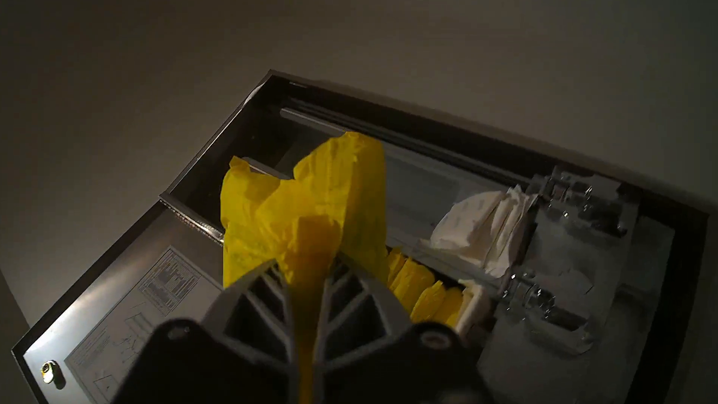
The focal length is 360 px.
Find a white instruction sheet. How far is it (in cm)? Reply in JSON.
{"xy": [173, 289], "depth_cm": 45.9}
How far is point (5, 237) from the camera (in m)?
0.707
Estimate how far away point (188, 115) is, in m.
0.743
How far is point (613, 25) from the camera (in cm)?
48.7
